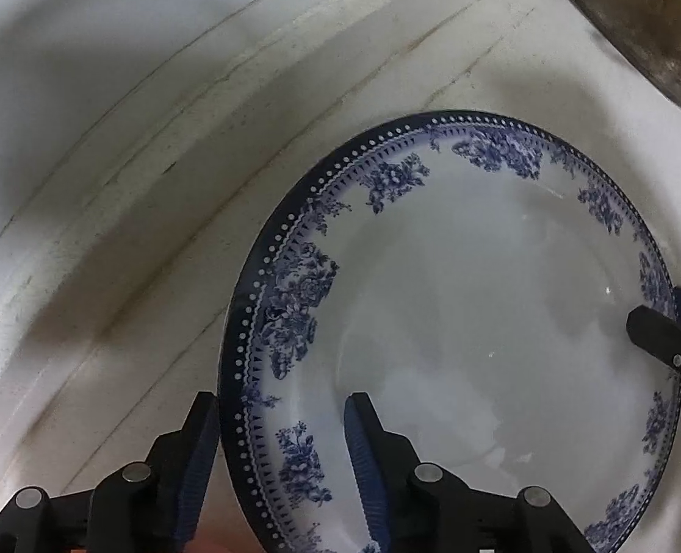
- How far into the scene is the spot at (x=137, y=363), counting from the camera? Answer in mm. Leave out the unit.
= 119
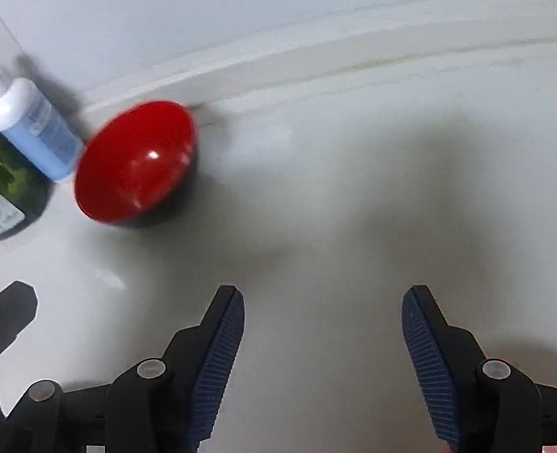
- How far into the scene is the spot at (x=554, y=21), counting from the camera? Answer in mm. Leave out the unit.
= 303
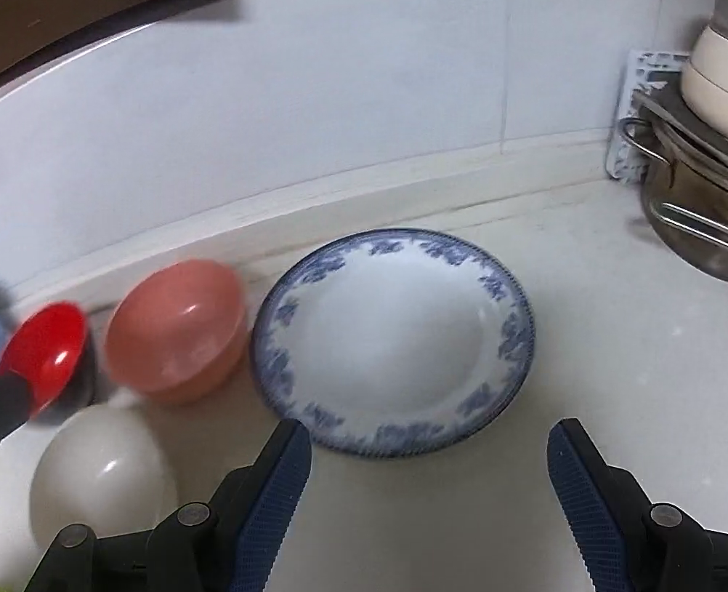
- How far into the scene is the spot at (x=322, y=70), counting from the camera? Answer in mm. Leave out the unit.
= 321
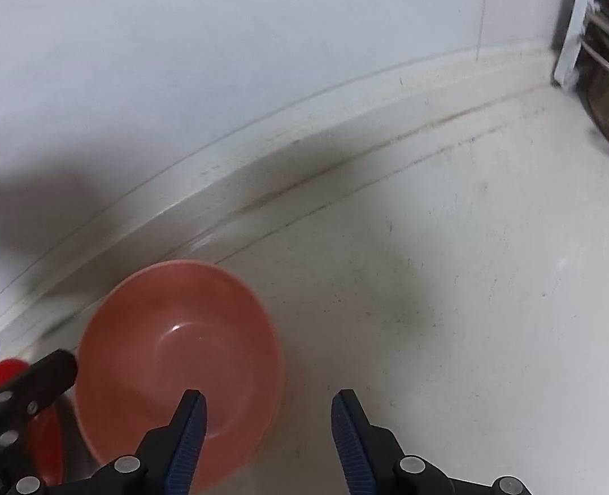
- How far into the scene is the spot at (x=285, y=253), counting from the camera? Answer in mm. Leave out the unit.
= 230
